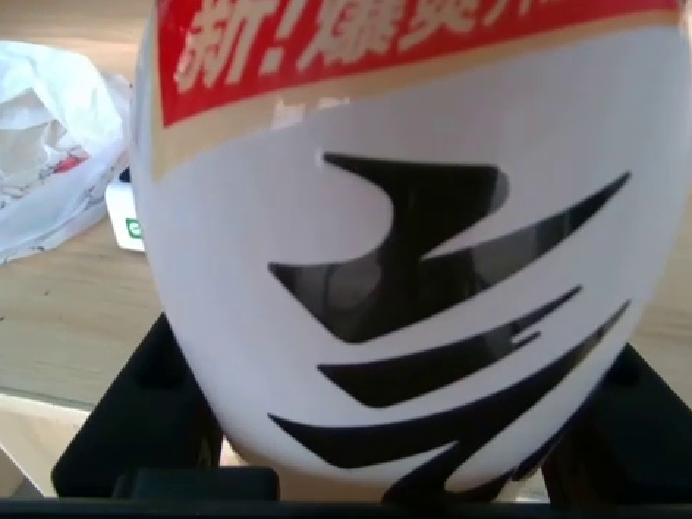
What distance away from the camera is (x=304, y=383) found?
2.52 inches

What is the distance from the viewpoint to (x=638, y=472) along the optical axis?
0.066 meters

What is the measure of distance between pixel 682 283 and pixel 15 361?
444mm

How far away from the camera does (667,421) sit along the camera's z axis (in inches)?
2.92

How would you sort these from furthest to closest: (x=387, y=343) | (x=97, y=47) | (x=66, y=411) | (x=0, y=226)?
(x=97, y=47) → (x=0, y=226) → (x=66, y=411) → (x=387, y=343)

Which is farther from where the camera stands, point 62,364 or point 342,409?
point 62,364

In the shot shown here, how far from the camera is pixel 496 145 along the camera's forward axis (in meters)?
0.051

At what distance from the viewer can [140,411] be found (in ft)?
0.246

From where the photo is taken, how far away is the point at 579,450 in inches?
3.05

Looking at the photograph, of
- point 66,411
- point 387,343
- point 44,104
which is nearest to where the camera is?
point 387,343

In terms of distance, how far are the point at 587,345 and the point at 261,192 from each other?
0.155ft

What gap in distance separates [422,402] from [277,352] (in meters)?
0.020

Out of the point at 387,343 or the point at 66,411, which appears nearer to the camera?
the point at 387,343

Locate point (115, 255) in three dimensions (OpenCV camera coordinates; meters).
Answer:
(-0.185, -0.003, 0.377)

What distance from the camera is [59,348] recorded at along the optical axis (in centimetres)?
30.1

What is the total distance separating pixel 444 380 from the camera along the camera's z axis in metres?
0.062

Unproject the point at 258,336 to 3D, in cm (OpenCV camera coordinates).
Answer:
(-1.1, 1.0, 6.2)

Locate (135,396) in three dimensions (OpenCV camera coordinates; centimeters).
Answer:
(-3.5, 2.3, 7.8)

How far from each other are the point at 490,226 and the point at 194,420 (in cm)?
5.5

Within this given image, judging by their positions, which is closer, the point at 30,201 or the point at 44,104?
the point at 30,201

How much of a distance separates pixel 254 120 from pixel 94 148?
55.1 cm

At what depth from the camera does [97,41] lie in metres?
0.642
